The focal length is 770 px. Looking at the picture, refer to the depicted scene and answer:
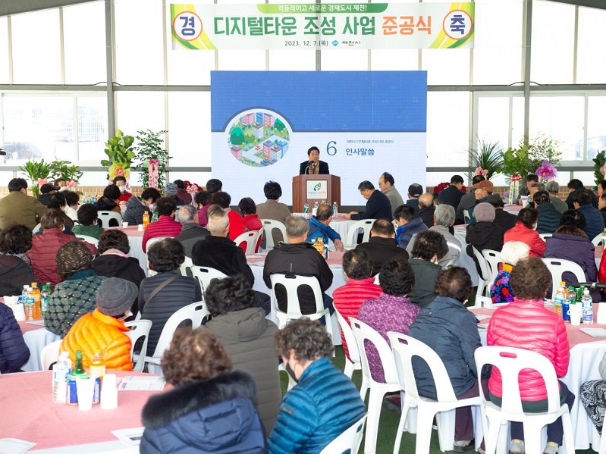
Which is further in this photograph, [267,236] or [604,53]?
[604,53]

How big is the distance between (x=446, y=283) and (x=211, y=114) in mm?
10914

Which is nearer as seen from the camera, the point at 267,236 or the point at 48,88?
the point at 267,236

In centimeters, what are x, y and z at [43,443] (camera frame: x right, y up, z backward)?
(-95, -79, -282)

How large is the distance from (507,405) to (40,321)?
2908 mm

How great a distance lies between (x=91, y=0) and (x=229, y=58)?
301 cm

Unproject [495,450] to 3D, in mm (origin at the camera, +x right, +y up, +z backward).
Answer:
(1001, -1163, -3982)

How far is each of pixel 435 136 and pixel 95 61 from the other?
712 centimetres

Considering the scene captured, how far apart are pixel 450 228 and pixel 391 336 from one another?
450 centimetres

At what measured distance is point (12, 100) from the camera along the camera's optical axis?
15.9 meters

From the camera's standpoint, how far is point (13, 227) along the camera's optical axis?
5459 millimetres

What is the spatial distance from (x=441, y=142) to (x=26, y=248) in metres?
11.4

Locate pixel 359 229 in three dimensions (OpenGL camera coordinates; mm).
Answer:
(717, -29, -9679)

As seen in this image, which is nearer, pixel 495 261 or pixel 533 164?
pixel 495 261

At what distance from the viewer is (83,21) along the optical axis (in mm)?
15721

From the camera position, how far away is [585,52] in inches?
616

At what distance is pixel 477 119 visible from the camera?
15676 millimetres

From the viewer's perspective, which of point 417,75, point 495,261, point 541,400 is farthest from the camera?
point 417,75

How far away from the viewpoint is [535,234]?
6.72 metres

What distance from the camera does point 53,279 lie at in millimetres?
6370

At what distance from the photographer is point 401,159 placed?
14.3 meters

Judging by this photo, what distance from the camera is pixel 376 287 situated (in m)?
4.97

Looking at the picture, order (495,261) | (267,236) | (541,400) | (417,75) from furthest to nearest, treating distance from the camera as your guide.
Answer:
(417,75), (267,236), (495,261), (541,400)
